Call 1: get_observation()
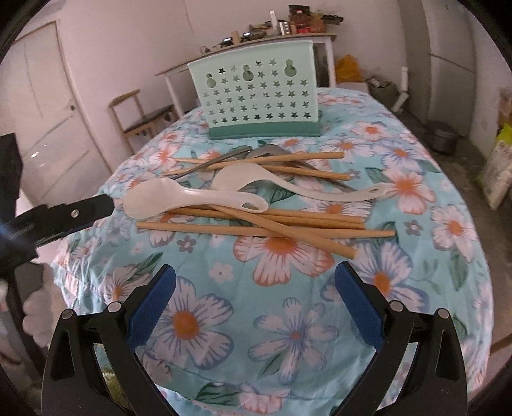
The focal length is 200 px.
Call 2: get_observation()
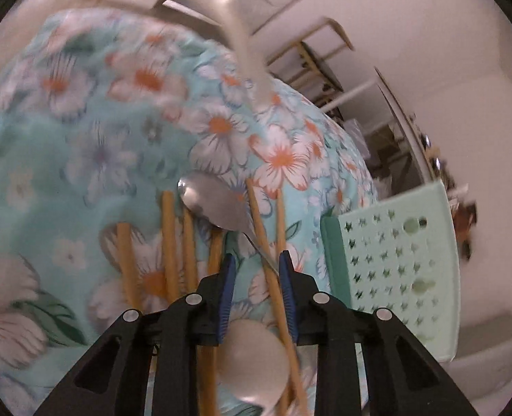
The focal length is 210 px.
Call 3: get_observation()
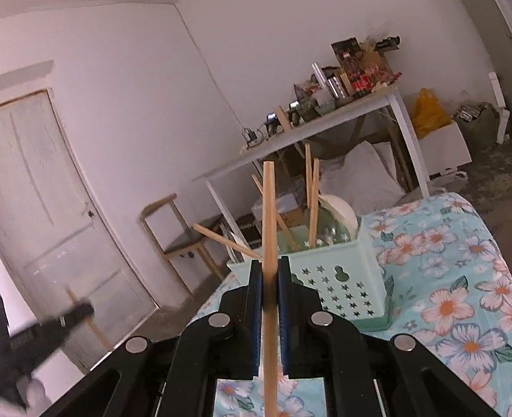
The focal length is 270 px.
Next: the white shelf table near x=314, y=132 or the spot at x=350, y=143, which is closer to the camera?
the white shelf table near x=314, y=132
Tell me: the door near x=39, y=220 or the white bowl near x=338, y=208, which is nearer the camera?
the white bowl
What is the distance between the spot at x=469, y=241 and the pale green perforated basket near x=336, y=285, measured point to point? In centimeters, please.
23.3 centimetres
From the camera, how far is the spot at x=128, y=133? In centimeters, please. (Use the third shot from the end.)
125.8 centimetres
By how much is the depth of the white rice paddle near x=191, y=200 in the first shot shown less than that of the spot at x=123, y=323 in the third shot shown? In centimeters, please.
151.0 centimetres
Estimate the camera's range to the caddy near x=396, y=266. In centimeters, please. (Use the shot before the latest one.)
17.0 centimetres
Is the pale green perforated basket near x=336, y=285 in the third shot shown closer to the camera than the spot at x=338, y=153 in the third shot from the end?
no
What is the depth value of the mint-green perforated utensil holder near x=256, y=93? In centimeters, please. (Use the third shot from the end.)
24.3 centimetres
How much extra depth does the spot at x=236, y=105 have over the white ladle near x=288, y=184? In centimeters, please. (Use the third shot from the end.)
8.3 centimetres
